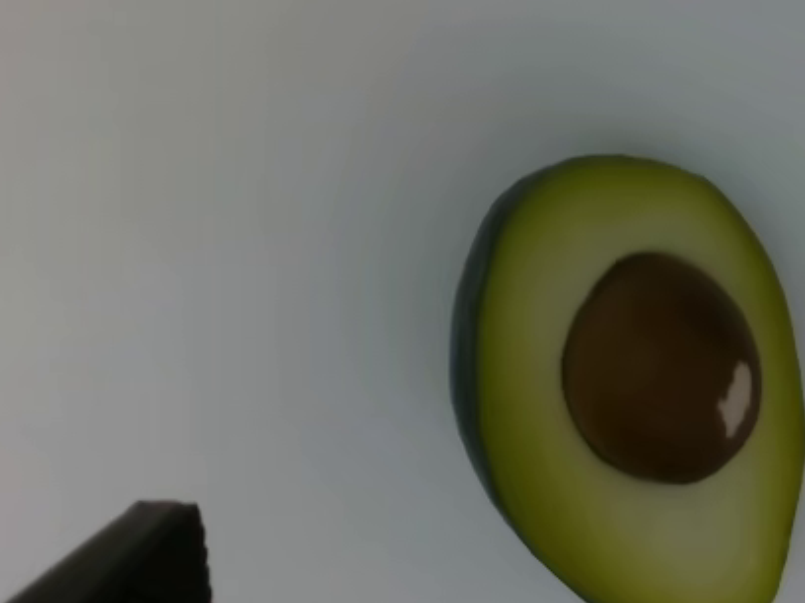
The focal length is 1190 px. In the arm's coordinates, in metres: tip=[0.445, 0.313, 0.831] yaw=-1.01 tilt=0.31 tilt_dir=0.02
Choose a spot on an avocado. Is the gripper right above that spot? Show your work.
Avocado: pixel (634, 391)
Spot straight below the gripper: (514, 367)
Gap right in the picture ≈ 0.020 m
Gap up in the picture ≈ -0.004 m
Picture right, in the arm's axes = (cos(yaw), sin(yaw)) = (cos(-1.01), sin(-1.01)) = (0.532, -0.847)
Picture up, in the arm's axes = (-sin(yaw), cos(yaw)) = (0.847, 0.532)
Move = gap right × picture right + gap up × picture up = 0.020 × (0.532, -0.847) + (-0.004) × (0.847, 0.532) = (0.007, -0.019) m
New position = tip + move = (0.445, 0.313) + (0.007, -0.019) = (0.452, 0.294) m
Distance to move = √(0.007² + (-0.019)²) = 0.02025 m
Lined up (within 0.02 m)? 0.02025 ≥ 0.02, so no
